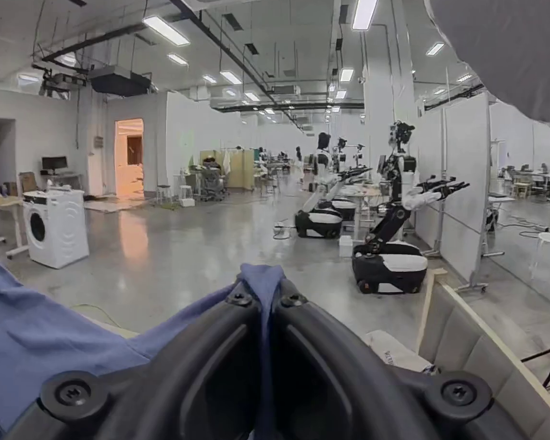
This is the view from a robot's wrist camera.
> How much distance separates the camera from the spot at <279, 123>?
7.07 metres
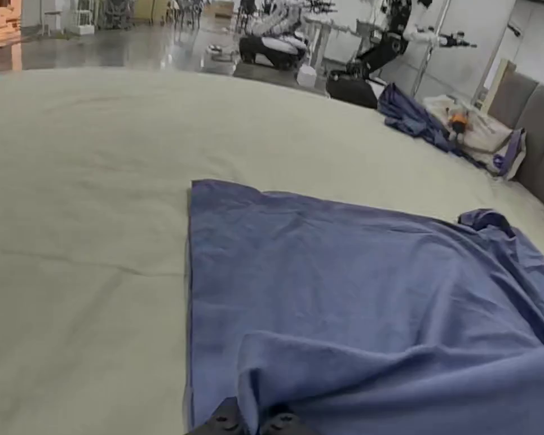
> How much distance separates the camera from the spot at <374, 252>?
0.34 metres
